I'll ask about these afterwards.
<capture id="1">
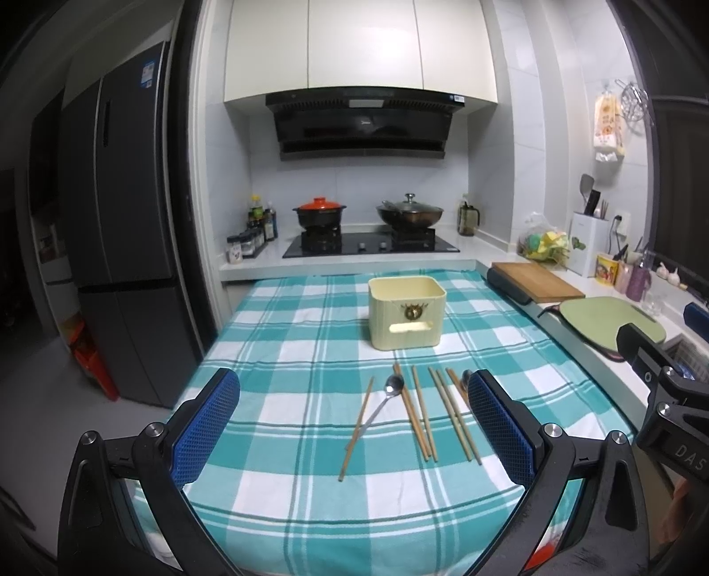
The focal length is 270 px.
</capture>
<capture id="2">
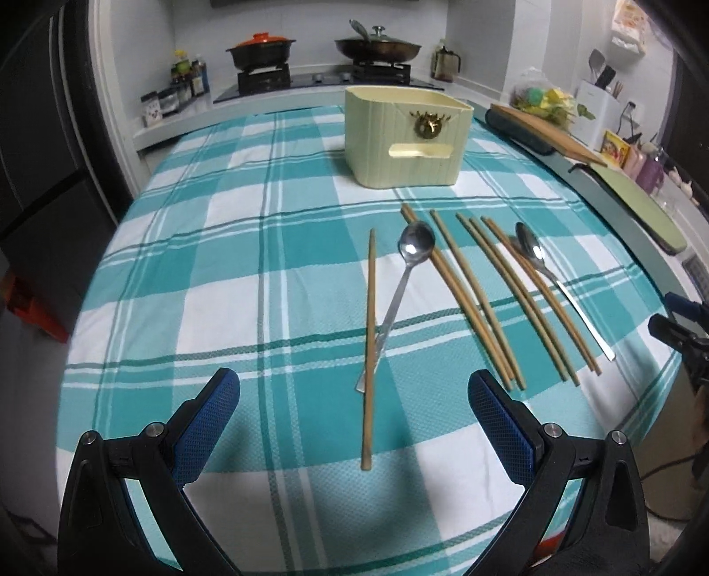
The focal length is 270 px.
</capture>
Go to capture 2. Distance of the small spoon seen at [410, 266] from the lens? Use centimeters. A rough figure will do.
26 centimeters
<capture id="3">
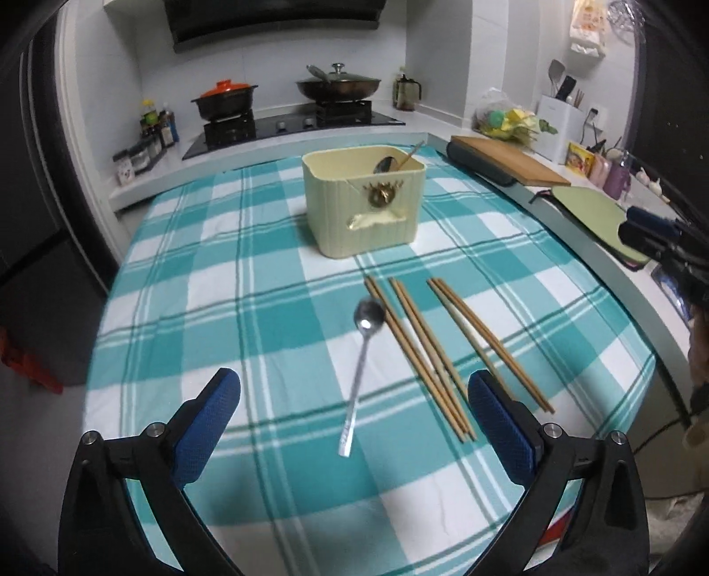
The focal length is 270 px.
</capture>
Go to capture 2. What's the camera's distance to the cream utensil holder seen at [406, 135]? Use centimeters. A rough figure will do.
29 centimeters
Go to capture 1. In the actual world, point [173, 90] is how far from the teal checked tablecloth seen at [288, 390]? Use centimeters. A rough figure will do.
107 centimeters
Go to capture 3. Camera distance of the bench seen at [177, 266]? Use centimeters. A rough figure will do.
39 centimeters
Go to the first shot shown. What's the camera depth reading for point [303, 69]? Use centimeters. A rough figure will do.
86 centimeters
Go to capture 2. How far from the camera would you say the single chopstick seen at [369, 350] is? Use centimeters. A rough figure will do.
21 centimeters
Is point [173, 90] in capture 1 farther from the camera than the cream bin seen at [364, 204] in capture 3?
yep
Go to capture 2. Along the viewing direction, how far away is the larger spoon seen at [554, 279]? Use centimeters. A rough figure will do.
26 centimeters
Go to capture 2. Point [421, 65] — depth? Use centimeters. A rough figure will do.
97 centimeters
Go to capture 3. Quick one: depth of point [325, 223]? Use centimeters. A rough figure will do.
36 centimeters
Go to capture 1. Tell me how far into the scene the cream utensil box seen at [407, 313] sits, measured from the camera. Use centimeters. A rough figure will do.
56 centimeters
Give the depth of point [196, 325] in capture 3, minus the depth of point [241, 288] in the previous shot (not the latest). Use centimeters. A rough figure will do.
7 centimeters
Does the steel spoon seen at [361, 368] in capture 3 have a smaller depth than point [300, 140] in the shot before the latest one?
yep
